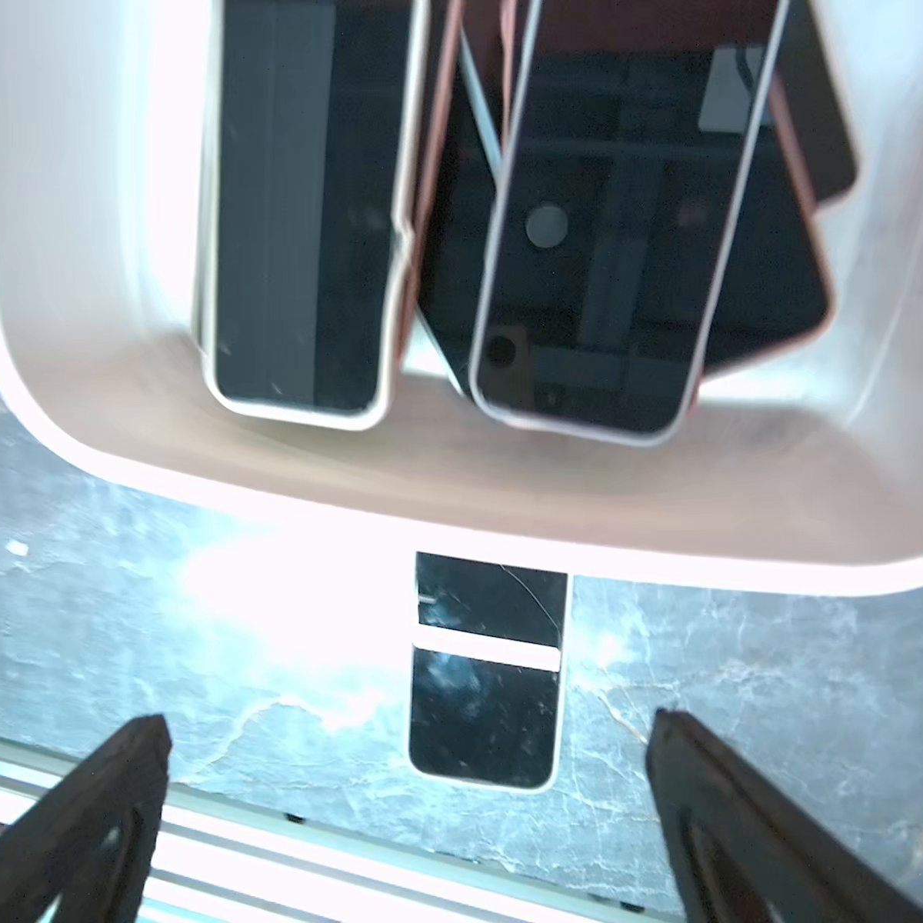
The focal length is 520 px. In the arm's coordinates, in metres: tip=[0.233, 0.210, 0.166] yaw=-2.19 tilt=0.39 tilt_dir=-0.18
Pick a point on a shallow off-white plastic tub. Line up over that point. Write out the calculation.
Shallow off-white plastic tub: pixel (869, 459)
Where the gripper would land: (461, 530)
Offset right in the image ≈ 0.148 m
Offset up in the image ≈ 0.040 m
Image right, in the arm's axes = (cos(yaw), sin(yaw)) = (cos(-2.19), sin(-2.19)) = (-0.580, -0.814)
Image up, in the arm's axes = (-sin(yaw), cos(yaw)) = (0.814, -0.580)
Move = offset right × image right + offset up × image up = 0.148 × (-0.580, -0.814) + 0.040 × (0.814, -0.580) = (-0.053, -0.144) m
New position = tip + move = (0.233, 0.210) + (-0.053, -0.144) = (0.180, 0.066) m
Distance to move = √((-0.053)² + (-0.144)²) = 0.153 m
Lined up before moving (within 0.02 m)? 0.153 ≥ 0.02, so no
